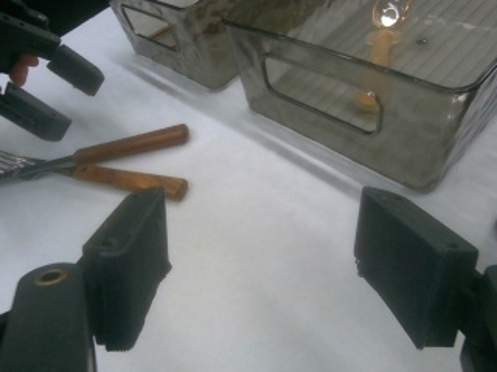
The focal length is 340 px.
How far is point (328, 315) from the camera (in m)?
0.170
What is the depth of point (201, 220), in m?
0.223
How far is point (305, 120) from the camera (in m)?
0.225
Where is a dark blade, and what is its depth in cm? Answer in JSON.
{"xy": [28, 171], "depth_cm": 28.7}
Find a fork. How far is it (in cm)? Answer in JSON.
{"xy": [125, 180], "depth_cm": 24.7}
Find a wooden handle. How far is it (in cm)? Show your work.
Position in the image: (170, 135)
Edges: (73, 158), (188, 132)
Apparent span = √((188 - 73)² + (158 - 132)²) = 118 px
Actual span ≈ 9.9 cm
Distance = focal length · actual span / apparent span = 340 · 9.9 / 118 = 28.5 cm
